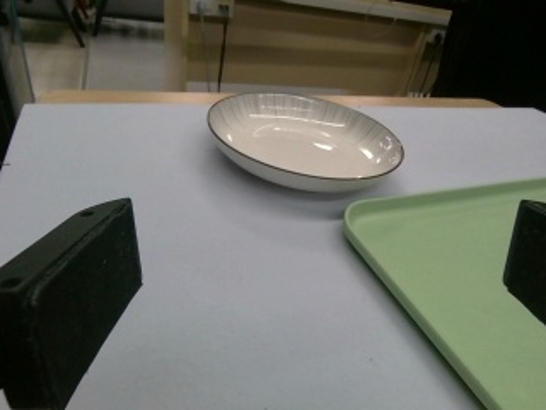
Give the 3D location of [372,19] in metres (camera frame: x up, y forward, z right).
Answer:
(0.818, 1.618, 0.442)

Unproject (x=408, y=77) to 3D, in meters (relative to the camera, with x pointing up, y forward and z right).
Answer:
(0.662, 1.904, 0.707)

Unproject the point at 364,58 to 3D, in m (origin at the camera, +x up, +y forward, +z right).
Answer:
(0.687, 1.728, 0.430)

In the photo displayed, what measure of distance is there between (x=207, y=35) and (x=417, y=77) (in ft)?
3.68

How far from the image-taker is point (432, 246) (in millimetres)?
270

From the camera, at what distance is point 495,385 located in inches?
7.27

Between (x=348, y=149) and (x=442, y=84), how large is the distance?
58.00 inches

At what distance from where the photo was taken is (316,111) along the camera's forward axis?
40.7 centimetres

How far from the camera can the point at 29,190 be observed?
254mm

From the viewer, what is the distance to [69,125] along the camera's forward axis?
33.0 cm

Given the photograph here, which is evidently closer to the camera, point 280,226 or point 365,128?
point 280,226

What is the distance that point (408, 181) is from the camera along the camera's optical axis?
1.162ft

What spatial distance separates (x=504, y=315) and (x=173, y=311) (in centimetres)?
19.8

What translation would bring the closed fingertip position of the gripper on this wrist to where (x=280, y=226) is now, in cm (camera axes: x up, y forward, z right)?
(-0.8, 15.1, -0.7)

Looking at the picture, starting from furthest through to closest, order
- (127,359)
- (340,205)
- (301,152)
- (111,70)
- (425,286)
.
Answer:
1. (111,70)
2. (301,152)
3. (340,205)
4. (425,286)
5. (127,359)

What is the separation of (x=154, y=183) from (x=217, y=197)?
49mm

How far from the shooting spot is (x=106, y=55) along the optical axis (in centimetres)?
241.0

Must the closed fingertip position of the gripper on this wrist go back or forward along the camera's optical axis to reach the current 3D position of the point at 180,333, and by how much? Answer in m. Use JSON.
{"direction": "forward", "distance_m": 0.072}

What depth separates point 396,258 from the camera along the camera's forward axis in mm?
253

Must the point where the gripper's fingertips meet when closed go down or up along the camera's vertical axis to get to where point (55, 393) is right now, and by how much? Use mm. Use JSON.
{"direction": "down", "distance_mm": 23}

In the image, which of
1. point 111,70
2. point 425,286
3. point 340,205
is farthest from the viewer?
point 111,70

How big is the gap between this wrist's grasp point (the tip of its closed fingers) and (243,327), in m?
0.10

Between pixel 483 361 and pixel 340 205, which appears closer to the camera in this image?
pixel 483 361

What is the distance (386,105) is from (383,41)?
1.28 meters

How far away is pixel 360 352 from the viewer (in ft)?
0.63

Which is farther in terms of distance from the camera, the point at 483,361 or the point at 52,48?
the point at 52,48

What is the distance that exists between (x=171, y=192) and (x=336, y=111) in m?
0.21
